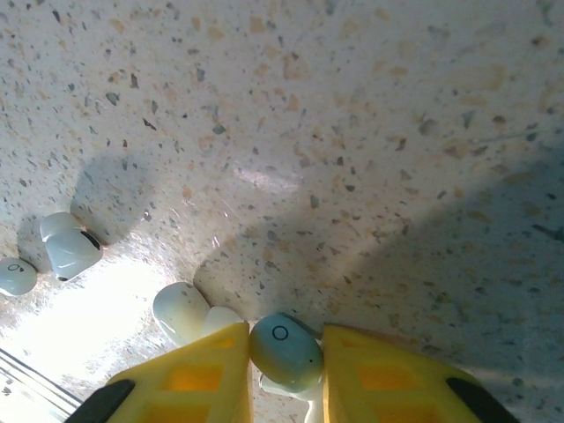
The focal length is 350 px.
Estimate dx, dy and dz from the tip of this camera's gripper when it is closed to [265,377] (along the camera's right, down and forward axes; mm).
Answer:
(-6, 10, 1)

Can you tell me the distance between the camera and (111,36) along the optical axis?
0.08m

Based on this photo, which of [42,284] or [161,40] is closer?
[161,40]

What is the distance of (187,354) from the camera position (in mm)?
73

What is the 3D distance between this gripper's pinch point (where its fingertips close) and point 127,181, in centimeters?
6.4

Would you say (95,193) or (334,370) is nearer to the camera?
(334,370)

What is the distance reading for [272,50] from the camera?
0.203ft

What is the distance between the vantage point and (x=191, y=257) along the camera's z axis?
103 millimetres

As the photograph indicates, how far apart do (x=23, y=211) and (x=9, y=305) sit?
113mm

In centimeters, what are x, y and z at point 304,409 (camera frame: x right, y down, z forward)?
(0.7, 6.6, 11.7)

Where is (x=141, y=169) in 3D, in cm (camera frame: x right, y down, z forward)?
(-3.9, -1.2, 9.4)

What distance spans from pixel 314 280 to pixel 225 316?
33 mm

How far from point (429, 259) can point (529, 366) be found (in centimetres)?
3.1

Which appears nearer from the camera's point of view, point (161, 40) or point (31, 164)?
point (161, 40)

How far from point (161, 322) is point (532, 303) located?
0.297 ft

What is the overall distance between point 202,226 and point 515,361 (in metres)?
0.08

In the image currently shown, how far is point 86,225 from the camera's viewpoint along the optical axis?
0.397ft

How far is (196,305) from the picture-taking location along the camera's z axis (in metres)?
0.10

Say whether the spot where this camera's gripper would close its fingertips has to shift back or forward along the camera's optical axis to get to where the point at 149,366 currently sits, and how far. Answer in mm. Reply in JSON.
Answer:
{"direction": "back", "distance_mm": 25}

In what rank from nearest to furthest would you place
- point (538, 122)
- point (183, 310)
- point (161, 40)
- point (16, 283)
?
point (538, 122) → point (161, 40) → point (183, 310) → point (16, 283)

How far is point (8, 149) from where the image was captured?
0.12 m

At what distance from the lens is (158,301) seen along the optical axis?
0.10 metres

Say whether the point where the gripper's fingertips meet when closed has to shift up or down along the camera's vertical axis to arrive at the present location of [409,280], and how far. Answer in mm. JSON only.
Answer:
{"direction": "up", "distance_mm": 21}

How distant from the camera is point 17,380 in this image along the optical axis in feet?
1.02

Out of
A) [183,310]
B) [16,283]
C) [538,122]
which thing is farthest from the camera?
[16,283]

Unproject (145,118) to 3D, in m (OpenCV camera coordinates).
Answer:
(-0.034, -0.024, 0.084)

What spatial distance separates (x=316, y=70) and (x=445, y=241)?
3.9cm
